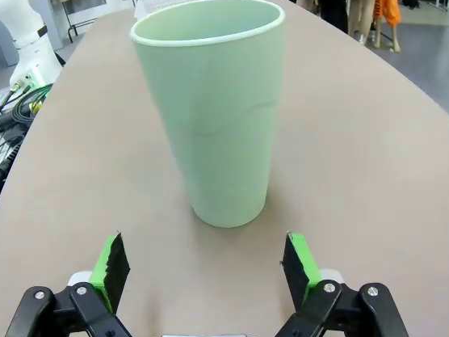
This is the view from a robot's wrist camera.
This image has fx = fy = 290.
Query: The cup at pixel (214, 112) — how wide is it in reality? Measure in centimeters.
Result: Around 7.2 cm.
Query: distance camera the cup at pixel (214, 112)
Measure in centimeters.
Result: Around 14.9 cm.
